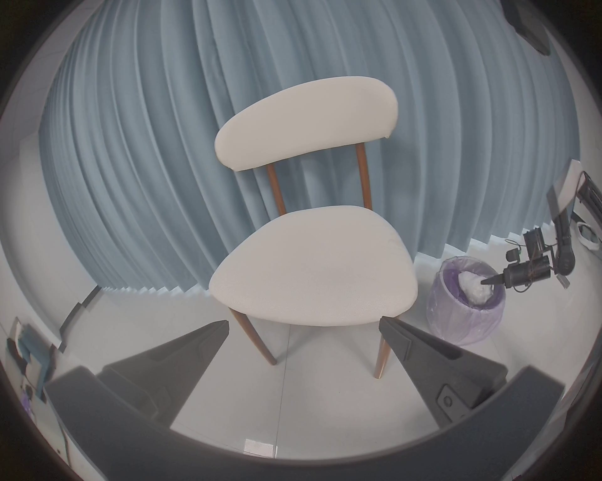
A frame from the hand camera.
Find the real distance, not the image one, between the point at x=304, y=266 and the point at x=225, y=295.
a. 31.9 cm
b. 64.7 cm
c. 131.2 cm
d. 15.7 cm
d.
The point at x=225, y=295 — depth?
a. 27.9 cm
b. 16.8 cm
a.
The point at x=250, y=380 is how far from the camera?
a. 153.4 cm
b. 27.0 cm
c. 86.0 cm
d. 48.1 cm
d.
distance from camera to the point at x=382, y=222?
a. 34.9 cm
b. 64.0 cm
a.
